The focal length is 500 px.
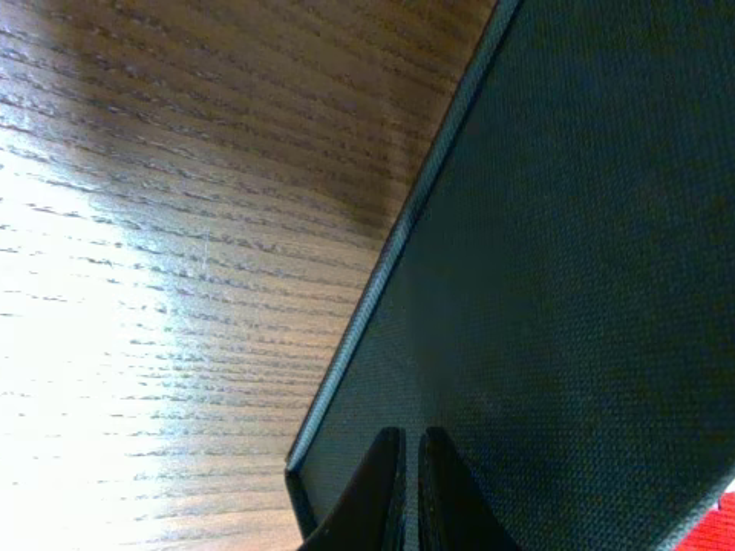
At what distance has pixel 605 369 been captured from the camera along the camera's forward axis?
2.80 inches

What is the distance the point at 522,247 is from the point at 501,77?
0.112 feet

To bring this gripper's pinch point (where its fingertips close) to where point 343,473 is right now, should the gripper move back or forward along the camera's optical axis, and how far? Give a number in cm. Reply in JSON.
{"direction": "forward", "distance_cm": 3.0}

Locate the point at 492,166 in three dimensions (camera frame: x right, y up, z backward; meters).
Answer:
(0.024, 0.021, -0.094)

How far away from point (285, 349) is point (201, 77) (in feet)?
0.21

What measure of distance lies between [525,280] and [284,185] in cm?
5.1

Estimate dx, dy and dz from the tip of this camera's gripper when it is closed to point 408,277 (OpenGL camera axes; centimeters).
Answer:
(0.2, 3.3, -1.7)

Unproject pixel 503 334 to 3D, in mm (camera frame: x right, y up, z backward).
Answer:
(25, -11, -88)

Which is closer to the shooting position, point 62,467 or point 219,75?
point 219,75

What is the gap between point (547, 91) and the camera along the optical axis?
0.09 metres

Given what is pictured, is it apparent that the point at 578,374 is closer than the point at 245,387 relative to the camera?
Yes

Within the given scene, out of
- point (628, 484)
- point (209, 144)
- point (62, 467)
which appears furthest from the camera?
point (62, 467)

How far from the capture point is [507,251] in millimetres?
89

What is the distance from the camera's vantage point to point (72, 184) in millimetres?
87

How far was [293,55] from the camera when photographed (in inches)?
3.48

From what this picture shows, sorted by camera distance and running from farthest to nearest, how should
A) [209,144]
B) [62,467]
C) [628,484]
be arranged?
[62,467], [209,144], [628,484]

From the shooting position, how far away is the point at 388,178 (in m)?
0.11

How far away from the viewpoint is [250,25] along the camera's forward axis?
8.3 cm

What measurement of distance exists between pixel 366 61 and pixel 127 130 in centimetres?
4.3

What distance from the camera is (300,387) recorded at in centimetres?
13.4

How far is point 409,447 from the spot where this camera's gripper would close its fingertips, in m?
0.01

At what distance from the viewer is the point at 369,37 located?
9.1 cm

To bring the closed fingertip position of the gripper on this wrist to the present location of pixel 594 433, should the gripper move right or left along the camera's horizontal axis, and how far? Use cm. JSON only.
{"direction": "right", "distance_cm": 2.7}

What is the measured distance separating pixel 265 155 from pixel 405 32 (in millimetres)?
35

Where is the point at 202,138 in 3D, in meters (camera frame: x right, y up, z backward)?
(-0.029, 0.024, -0.091)

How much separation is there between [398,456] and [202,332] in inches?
2.16
